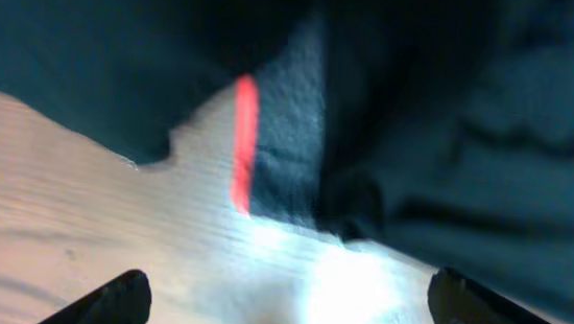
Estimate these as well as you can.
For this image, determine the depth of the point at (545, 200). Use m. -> 0.178 metres
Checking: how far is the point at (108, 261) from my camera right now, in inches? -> 8.8 inches
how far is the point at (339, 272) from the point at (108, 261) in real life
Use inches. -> 6.0 inches
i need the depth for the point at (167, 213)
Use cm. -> 20.9 centimetres
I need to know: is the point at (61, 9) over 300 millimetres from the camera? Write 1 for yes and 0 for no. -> 0
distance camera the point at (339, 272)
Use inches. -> 8.2 inches
